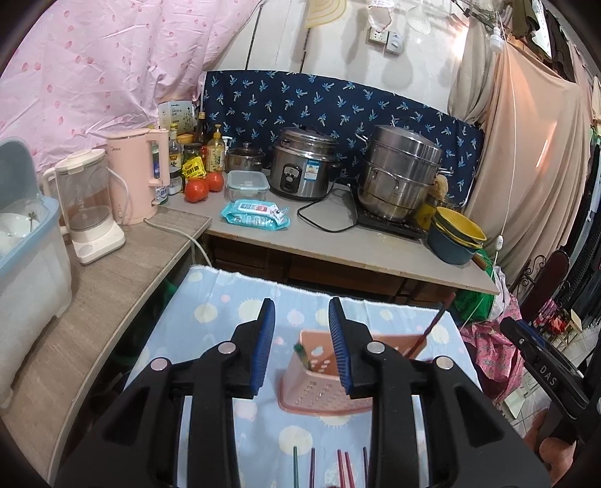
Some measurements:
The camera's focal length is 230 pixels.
Who's closer to the camera, the pink kettle at (133, 175) or the rice cooker at (302, 167)? Format: JSON
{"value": "pink kettle"}
Looking at this photo, what's the depth of the steel steamer pot at (400, 178) in millimeters? Roughly is fine. Format: JSON
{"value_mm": 698}
What's the z-distance of the pink perforated utensil basket at (319, 387) from the camera in millimeters? Roughly is fine. Format: JSON
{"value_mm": 225}
Check whether the distance from the camera to the grey counter at (338, 244) is below 900 millimetres. Format: JSON
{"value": true}
What's nearer the camera in this picture, the dark red chopstick at (431, 326) or the sun-patterned blue cloth at (225, 300)? Format: JSON
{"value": "dark red chopstick"}
